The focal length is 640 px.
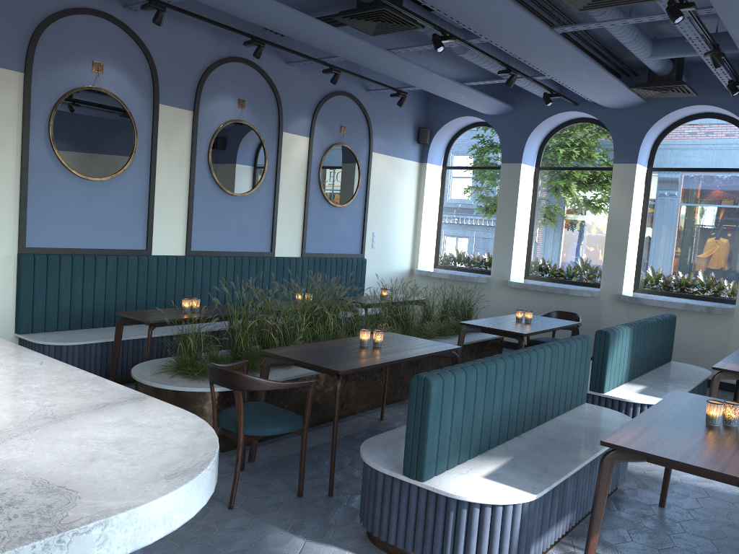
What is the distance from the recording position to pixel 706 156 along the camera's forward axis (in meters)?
8.15

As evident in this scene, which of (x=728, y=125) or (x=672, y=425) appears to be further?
(x=728, y=125)

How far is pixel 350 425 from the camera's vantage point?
519 centimetres

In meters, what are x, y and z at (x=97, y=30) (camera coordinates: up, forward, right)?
(2.26, 5.87, -2.49)

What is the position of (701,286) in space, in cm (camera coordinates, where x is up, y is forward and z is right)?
(-12, 821, 426)

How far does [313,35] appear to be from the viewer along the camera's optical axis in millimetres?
6123

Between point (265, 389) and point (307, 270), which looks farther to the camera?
point (307, 270)

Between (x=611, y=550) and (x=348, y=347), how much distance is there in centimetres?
207

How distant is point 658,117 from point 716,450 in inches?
246

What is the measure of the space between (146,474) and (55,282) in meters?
5.06

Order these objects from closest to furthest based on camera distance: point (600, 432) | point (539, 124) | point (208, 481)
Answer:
point (208, 481) → point (600, 432) → point (539, 124)

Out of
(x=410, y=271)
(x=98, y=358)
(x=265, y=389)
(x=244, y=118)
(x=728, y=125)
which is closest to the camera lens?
(x=265, y=389)

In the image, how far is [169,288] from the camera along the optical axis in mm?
6683

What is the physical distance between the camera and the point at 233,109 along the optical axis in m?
7.18

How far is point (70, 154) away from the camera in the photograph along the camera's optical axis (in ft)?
19.0

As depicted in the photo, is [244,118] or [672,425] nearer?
[672,425]

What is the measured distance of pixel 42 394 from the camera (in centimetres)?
175

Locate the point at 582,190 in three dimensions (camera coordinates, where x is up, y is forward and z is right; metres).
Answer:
(1.24, 9.13, 3.04)

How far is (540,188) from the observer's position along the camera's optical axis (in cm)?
952

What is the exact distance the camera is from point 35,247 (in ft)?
18.4

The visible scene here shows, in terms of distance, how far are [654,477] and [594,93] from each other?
15.4 feet

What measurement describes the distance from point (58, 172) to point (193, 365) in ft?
8.19

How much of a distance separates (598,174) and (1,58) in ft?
23.9
